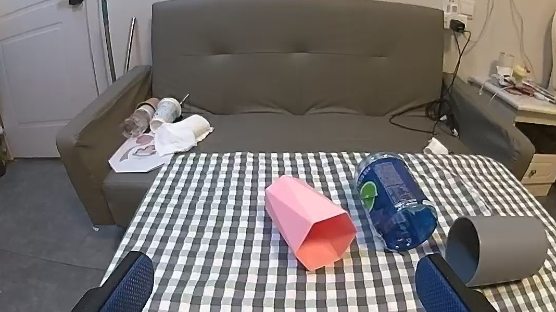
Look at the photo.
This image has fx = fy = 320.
### If a robot asked for the rightmost of the grey cup at (495, 249) and the blue bottle at (394, 201) picked the grey cup at (495, 249), did it make a mistake?
no

### Which object has less sideways clearance from the picture's left border, the grey cup at (495, 249) or the blue bottle at (394, 201)?
the blue bottle

